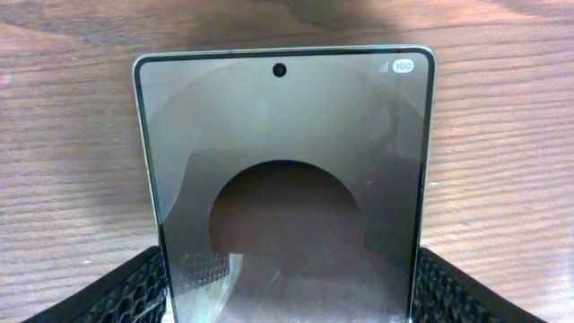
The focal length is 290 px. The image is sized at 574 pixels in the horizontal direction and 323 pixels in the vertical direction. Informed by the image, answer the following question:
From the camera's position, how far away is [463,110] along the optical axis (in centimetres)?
12.9

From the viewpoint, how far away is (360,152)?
0.269ft

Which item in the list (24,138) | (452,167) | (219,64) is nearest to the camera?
(219,64)

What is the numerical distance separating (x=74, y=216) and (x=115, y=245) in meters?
0.019

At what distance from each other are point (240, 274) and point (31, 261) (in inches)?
3.63

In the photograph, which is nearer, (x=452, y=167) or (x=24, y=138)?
(x=24, y=138)

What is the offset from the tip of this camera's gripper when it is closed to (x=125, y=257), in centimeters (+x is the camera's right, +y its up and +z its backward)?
(-6.8, -0.6, -2.5)

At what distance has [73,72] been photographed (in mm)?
109

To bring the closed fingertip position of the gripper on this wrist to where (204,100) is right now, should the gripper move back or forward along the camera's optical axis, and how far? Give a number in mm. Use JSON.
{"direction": "back", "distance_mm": 19}

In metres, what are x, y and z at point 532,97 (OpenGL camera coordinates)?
(0.111, 0.030, -0.132)

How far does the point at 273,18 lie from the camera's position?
4.52 inches

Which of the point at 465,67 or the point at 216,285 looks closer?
the point at 216,285

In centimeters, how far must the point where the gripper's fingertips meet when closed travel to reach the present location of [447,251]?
8.7

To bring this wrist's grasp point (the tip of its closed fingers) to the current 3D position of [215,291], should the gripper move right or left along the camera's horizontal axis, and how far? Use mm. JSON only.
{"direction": "left", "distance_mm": 22}

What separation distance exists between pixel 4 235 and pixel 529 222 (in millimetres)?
231

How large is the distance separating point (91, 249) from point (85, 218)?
1.3cm

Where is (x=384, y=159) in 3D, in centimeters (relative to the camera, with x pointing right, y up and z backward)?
(2.7, 0.1, -8.3)

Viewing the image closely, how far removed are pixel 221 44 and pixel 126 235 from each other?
3.40 inches

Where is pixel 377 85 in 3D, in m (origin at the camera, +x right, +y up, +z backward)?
(0.023, 0.020, -0.077)

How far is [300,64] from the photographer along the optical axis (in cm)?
7.4

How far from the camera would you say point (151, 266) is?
0.087 meters

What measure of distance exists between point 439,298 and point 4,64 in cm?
16.5

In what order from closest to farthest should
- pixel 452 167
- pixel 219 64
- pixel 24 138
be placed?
pixel 219 64 → pixel 24 138 → pixel 452 167

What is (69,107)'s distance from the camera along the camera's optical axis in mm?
110

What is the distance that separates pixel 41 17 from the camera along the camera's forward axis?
0.345 feet

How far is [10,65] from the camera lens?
4.17 inches
